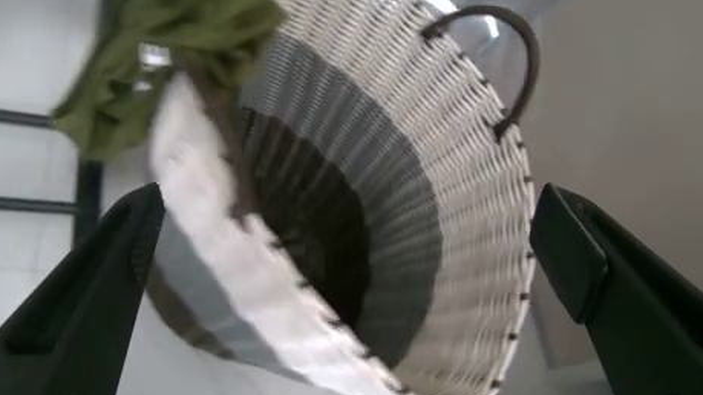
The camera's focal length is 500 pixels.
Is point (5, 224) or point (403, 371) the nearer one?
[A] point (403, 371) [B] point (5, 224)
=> A
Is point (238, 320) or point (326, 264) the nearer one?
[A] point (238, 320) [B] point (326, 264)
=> A
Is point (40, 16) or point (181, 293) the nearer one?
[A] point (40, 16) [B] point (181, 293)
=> B
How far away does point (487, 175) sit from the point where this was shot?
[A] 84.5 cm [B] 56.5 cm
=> B
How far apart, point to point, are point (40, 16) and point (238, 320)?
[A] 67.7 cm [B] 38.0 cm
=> A
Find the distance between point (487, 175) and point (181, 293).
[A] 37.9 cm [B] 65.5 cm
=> A
